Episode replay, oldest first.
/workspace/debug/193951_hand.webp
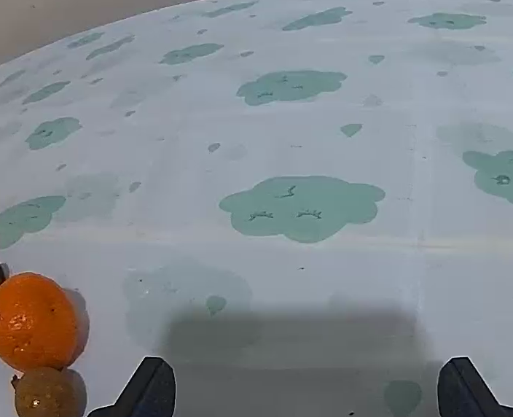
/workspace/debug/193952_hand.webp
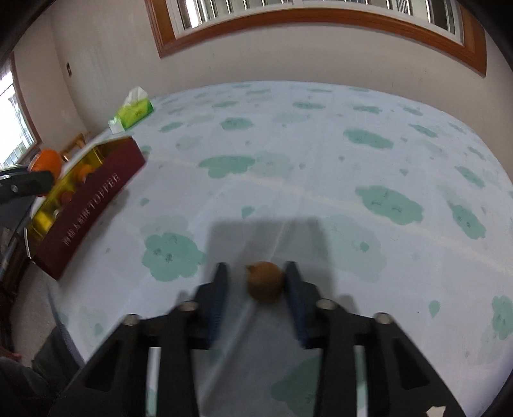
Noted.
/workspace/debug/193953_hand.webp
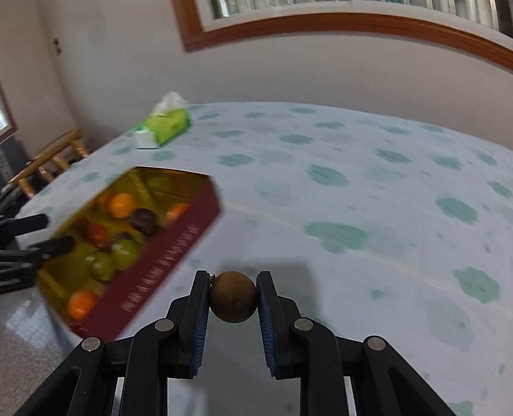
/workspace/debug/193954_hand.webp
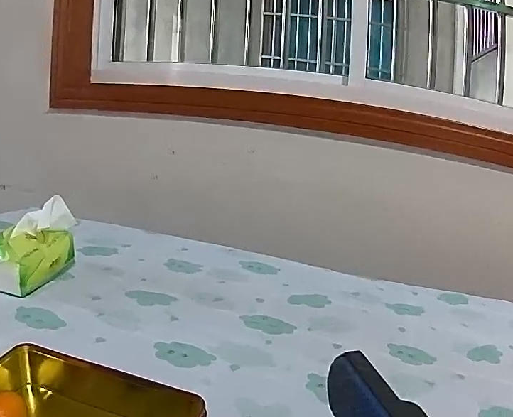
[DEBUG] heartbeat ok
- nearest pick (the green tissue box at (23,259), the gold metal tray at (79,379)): the gold metal tray
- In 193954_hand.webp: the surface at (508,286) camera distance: 33.3 in
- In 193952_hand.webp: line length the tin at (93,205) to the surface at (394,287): 12.8 in
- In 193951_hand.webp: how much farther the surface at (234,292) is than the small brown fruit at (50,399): 1.5 in
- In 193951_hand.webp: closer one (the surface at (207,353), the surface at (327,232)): the surface at (207,353)
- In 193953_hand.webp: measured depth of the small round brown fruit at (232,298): 4.0 in
